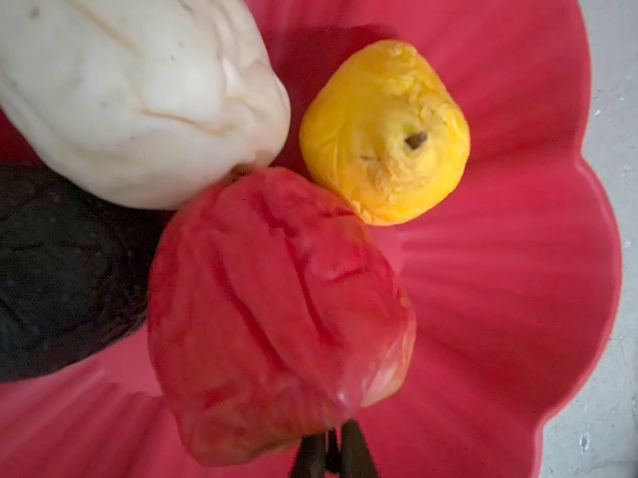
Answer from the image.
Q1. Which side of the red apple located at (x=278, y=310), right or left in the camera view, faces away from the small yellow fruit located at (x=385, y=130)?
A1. Left

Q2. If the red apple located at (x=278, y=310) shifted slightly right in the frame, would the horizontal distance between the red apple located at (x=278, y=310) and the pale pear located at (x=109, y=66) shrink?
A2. No

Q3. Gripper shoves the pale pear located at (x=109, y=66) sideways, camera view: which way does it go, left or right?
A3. Left

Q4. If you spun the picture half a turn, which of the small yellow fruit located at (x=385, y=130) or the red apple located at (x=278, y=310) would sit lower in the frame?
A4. The small yellow fruit

